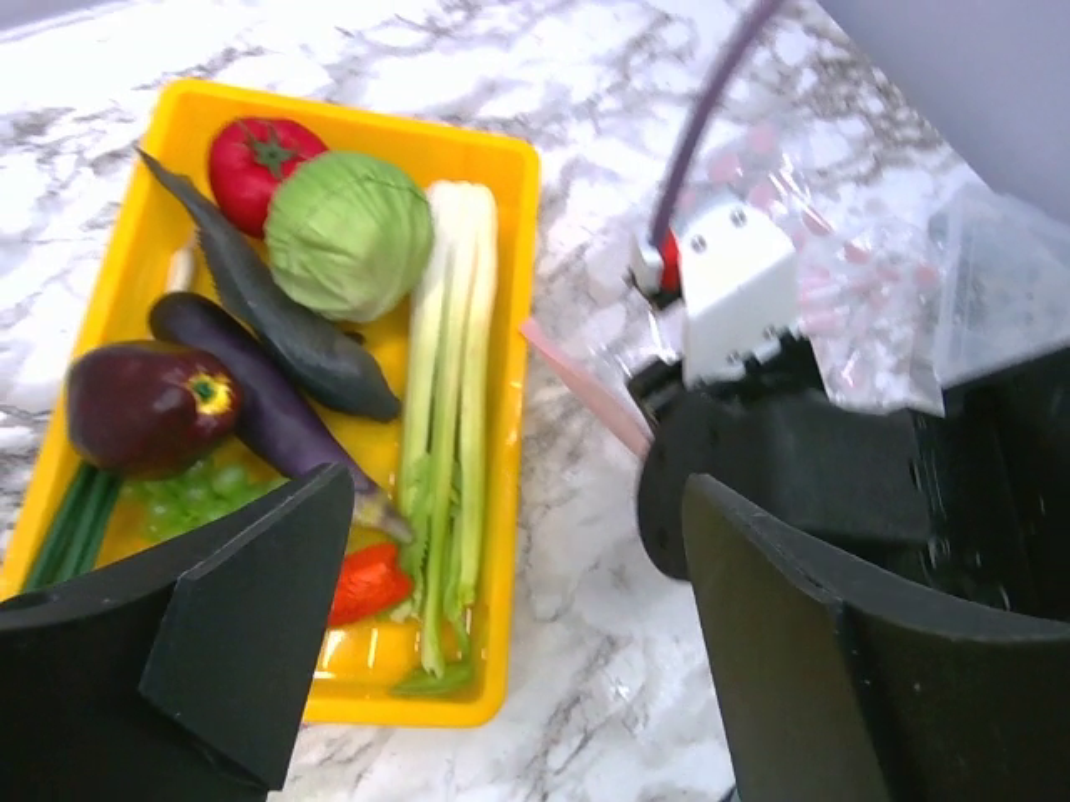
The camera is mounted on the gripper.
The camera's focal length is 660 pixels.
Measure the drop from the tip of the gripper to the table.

about 28 cm

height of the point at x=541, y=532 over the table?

about 0 cm

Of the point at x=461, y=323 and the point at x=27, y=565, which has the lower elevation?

the point at x=461, y=323

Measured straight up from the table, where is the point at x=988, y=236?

about 3 cm

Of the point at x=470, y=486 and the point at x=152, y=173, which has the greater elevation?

the point at x=152, y=173

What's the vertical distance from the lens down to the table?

about 42 cm

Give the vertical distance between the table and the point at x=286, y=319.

about 5 cm

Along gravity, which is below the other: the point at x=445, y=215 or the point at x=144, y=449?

the point at x=445, y=215

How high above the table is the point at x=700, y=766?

about 0 cm

